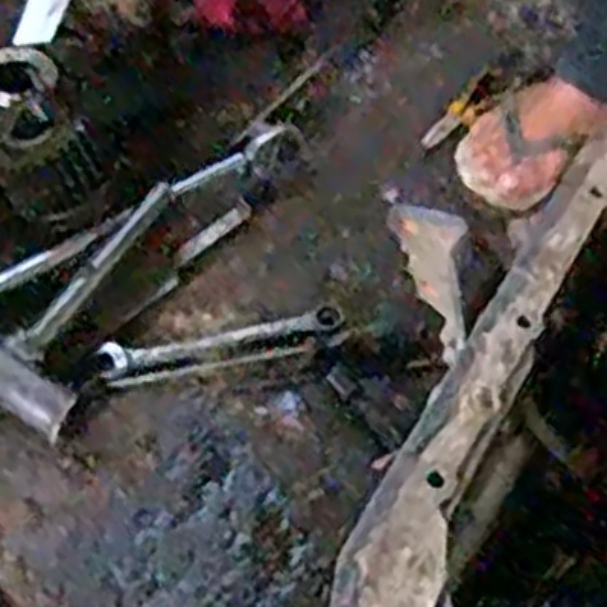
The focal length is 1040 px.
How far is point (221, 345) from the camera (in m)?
0.90
